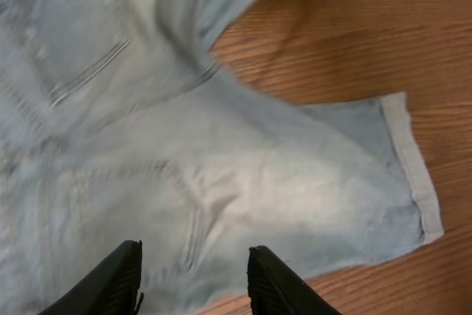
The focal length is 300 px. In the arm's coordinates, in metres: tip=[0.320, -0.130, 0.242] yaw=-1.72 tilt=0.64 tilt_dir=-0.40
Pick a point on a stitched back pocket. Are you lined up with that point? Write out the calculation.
Stitched back pocket: pixel (89, 60)
Where the gripper would land if lowered vertically: (156, 215)
Error right in the picture: about -0.082 m
Error up in the picture: about 0.175 m
Picture right, in the arm's axes = (cos(yaw), sin(yaw)) = (cos(-1.72), sin(-1.72)) = (-0.149, -0.989)
Picture up, in the arm's axes = (-sin(yaw), cos(yaw)) = (0.989, -0.149)
Move = error right * picture right + error up * picture up = -0.082 * (-0.149, -0.989) + 0.175 * (0.989, -0.149) = (0.185, 0.055) m
Target = tip + move = (0.320, -0.130) + (0.185, 0.055) = (0.505, -0.075) m
Distance to move = sqrt(0.185^2 + 0.055^2) = 0.193 m
Lined up (within 0.02 m)? 0.193 >= 0.02, so no
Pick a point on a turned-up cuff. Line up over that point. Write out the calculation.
Turned-up cuff: pixel (411, 158)
Where the gripper would land if lowered vertically: (156, 215)
Error right in the picture: about 0.336 m
Error up in the picture: about 0.073 m
Picture right, in the arm's axes = (cos(yaw), sin(yaw)) = (cos(-1.72), sin(-1.72)) = (-0.149, -0.989)
Picture up, in the arm's axes = (-sin(yaw), cos(yaw)) = (0.989, -0.149)
Move = error right * picture right + error up * picture up = 0.336 * (-0.149, -0.989) + 0.073 * (0.989, -0.149) = (0.022, -0.343) m
Target = tip + move = (0.320, -0.130) + (0.022, -0.343) = (0.342, -0.473) m
Distance to move = sqrt(0.022^2 + (-0.343)^2) = 0.344 m
Lined up to begin with (within 0.02 m)? 0.344 >= 0.02, so no
